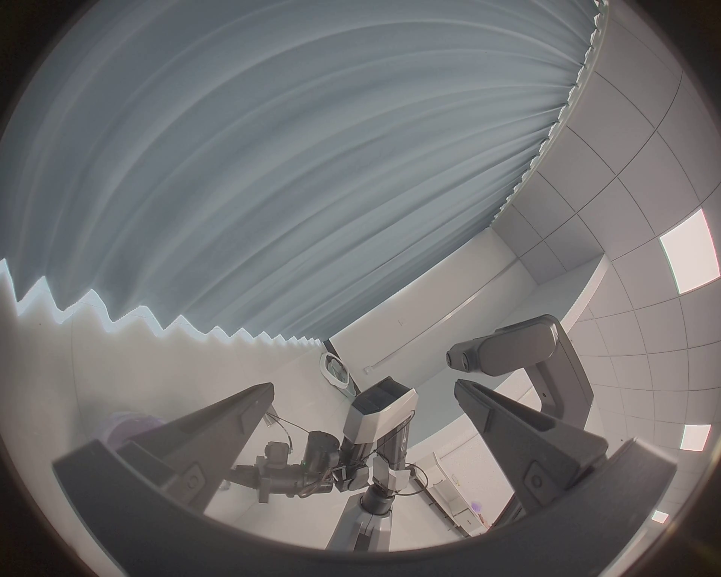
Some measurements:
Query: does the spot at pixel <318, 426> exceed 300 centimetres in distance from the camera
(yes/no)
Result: no
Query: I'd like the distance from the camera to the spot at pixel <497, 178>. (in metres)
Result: Depth: 1.166 metres.
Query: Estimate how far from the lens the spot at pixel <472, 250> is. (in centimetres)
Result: Looks like 229.4 centimetres.
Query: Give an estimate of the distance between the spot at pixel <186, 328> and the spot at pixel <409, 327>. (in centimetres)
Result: Estimated: 212.2 centimetres.
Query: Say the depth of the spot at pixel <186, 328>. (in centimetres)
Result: Roughly 71.0 centimetres.
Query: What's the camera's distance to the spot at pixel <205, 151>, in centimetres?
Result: 31.0 centimetres or so.
